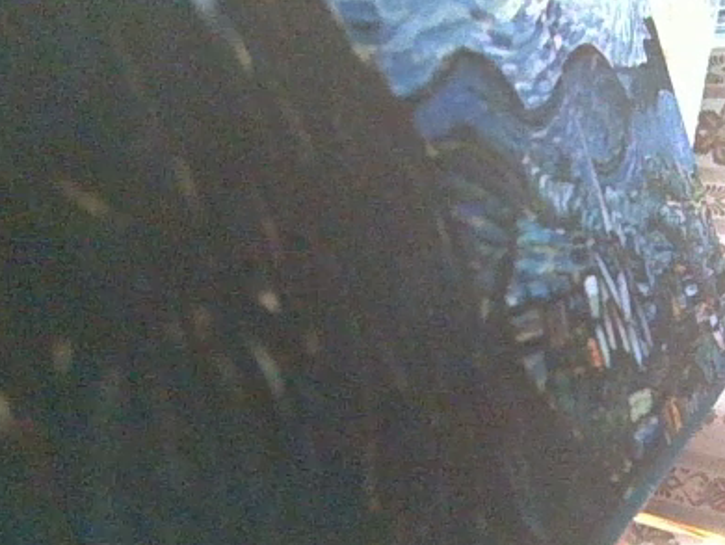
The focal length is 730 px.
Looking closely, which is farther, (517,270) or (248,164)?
(517,270)

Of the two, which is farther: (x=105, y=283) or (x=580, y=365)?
(x=580, y=365)

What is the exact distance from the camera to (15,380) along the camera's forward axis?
0.039 m

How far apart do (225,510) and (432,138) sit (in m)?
0.039

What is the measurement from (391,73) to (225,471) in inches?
1.50

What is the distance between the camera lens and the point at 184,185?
0.048 m

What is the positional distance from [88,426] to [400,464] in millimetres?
25

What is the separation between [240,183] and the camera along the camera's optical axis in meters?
0.051

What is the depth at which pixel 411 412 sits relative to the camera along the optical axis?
58 millimetres

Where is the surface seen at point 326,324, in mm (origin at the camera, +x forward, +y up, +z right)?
(54, -4, -3)

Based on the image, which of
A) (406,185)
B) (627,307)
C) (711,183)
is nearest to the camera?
(406,185)

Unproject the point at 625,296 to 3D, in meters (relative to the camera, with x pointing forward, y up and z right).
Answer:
(0.094, -0.003, 0.034)

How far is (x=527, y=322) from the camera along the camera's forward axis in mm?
74

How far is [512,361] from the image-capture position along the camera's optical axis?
2.76 inches

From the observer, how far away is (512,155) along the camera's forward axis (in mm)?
79

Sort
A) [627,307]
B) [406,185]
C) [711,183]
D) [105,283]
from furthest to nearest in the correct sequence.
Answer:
[711,183] > [627,307] > [406,185] > [105,283]

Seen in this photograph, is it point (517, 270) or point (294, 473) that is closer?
point (294, 473)

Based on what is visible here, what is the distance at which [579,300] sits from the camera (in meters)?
0.084

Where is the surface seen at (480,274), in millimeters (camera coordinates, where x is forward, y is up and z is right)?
(69, 0, 11)

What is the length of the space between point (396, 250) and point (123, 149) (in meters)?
0.025

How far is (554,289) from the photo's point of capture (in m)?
0.080
